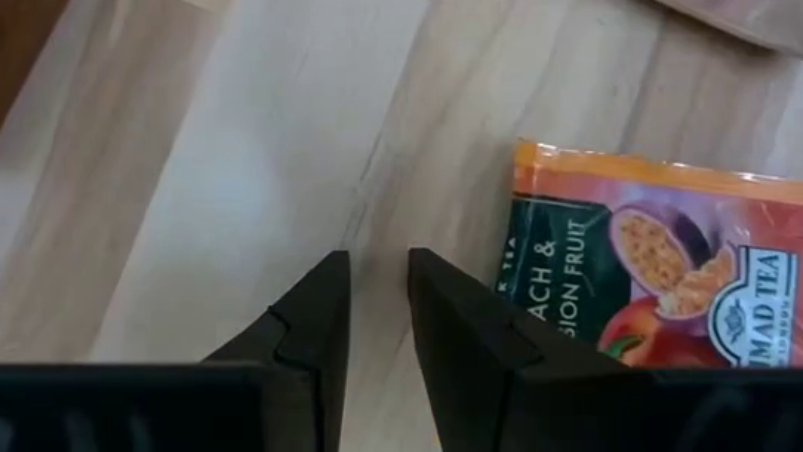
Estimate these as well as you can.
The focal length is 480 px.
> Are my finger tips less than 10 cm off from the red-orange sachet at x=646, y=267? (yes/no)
yes
